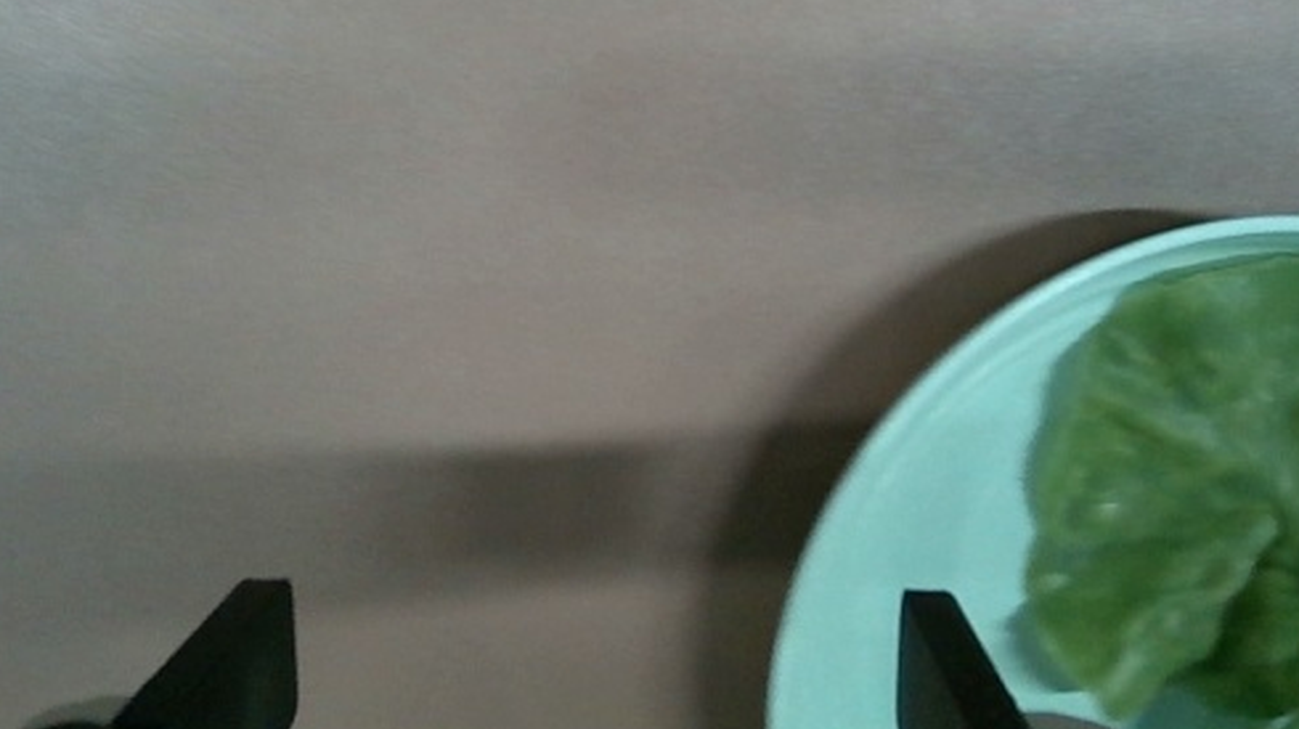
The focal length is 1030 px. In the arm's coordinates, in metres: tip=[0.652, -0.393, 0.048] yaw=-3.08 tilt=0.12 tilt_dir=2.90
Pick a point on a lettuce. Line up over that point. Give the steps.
Lettuce: at (1279, 502)
Where the gripper would land: (585, 527)
Error right in the image ≈ 0.138 m
Error up in the image ≈ 0.003 m
Image right, in the arm's axes = (cos(yaw), sin(yaw)) = (cos(-3.08), sin(-3.08)) = (-0.998, -0.062)
Image up, in the arm's axes = (-sin(yaw), cos(yaw)) = (0.062, -0.998)
Move = error right × image right + error up × image up = 0.138 × (-0.998, -0.062) + 0.003 × (0.062, -0.998) = (-0.138, -0.012) m
Target = tip + move = (0.652, -0.393) + (-0.138, -0.012) = (0.514, -0.405) m
Length of the move = √((-0.138)² + (-0.012)²) = 0.139 m
Lined up before moving (within 0.02 m)? 0.139 ≥ 0.02, so no
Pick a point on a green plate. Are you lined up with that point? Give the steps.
Green plate: at (921, 534)
Where the gripper would land: (585, 527)
Error right in the image ≈ 0.067 m
Error up in the image ≈ -0.002 m
Image right, in the arm's axes = (cos(yaw), sin(yaw)) = (cos(-3.08), sin(-3.08)) = (-0.998, -0.062)
Image up, in the arm's axes = (-sin(yaw), cos(yaw)) = (0.062, -0.998)
Move = error right × image right + error up × image up = 0.067 × (-0.998, -0.062) + (-0.002) × (0.062, -0.998) = (-0.067, -0.002) m
Target = tip + move = (0.652, -0.393) + (-0.067, -0.002) = (0.585, -0.395) m
Length of the move = √((-0.067)² + (-0.002)²) = 0.067 m
Lined up (within 0.02 m)? 0.067 ≥ 0.02, so no
